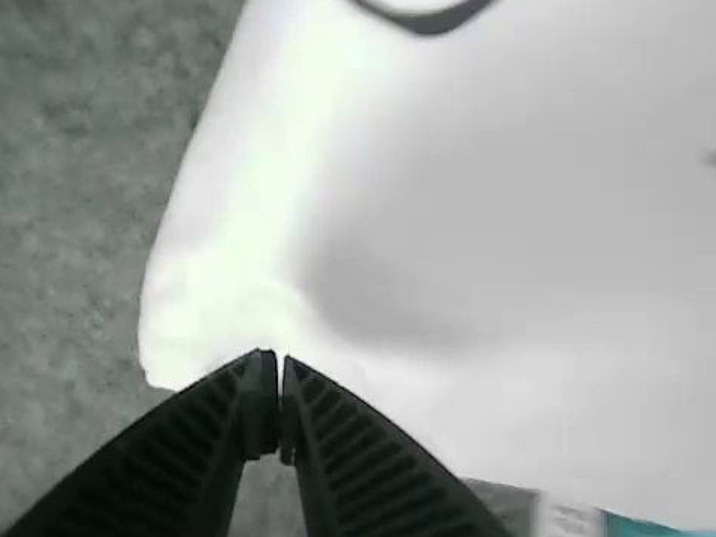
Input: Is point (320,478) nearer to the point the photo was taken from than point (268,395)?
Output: Yes
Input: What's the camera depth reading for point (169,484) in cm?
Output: It's about 9.4 cm away.
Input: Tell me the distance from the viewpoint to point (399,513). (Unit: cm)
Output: Close to 9.2 cm.
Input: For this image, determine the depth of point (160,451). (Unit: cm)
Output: Approximately 10.0 cm.
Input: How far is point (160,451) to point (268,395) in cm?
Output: It comes to 2.5 cm.
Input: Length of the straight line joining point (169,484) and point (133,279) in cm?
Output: They're about 9.0 cm apart.
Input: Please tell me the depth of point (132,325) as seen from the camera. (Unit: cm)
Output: Roughly 18.3 cm.
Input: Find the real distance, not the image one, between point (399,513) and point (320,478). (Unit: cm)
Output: Best guess: 1.3 cm.
